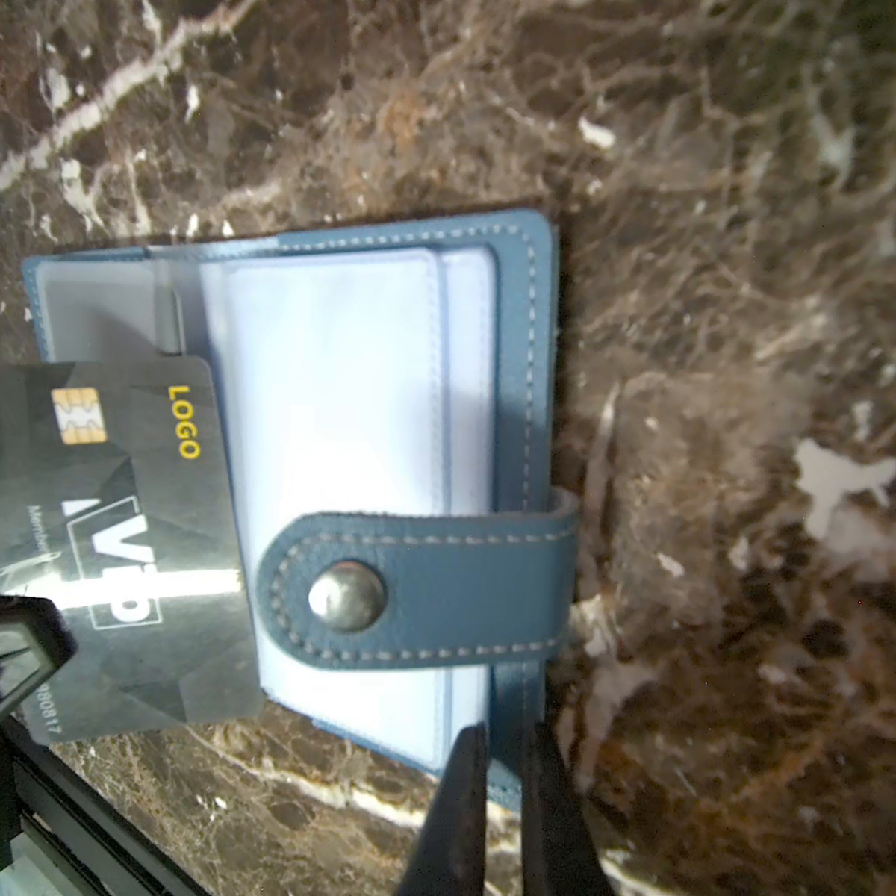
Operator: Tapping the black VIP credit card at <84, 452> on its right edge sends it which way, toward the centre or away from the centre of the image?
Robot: away from the centre
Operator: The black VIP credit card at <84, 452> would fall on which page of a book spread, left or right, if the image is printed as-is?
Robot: left
